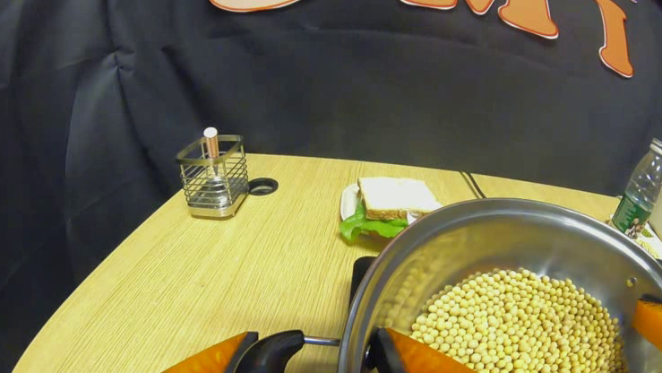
the pot at (506, 233) distance to camera (centimeters):
20
depth to the spot at (265, 63) (centimeters):
54
the spot at (208, 355) distance from lens (centimeters):
9
the pot at (506, 233) ↔ the spot at (208, 355) distance (centimeters):
22
